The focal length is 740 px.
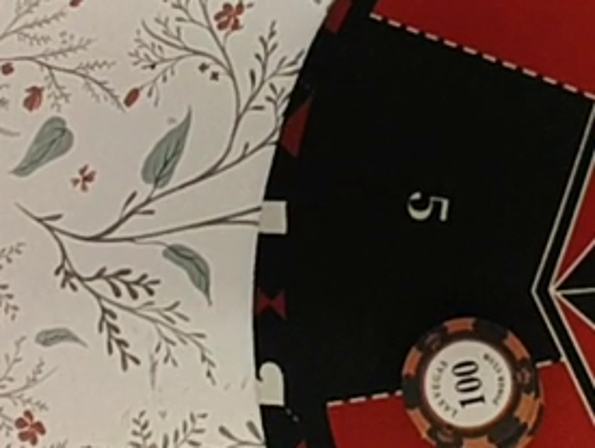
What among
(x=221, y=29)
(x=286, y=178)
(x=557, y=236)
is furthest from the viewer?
(x=221, y=29)

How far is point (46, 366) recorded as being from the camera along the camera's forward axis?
0.28 m

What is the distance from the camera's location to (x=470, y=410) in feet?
0.69

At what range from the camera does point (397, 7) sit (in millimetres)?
260

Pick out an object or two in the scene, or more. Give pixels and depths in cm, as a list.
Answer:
- round red-and-black mat (457, 180): 24.0 cm

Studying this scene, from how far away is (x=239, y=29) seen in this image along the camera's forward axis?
0.28 metres

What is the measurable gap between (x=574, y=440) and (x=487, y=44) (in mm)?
137

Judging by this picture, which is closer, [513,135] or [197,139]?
[513,135]

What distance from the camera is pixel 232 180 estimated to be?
0.27m

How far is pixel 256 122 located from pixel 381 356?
0.10 meters

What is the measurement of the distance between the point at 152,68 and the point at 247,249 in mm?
87

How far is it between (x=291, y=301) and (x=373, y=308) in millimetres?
28

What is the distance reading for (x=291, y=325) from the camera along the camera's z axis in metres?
0.25

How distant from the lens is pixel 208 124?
10.88 inches

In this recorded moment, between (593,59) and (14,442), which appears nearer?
(593,59)

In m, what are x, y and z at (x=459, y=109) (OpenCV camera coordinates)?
(0.055, -0.039, 0.245)

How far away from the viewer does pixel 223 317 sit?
0.26 m

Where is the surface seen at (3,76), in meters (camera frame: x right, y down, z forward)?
(-0.136, -0.063, 0.316)
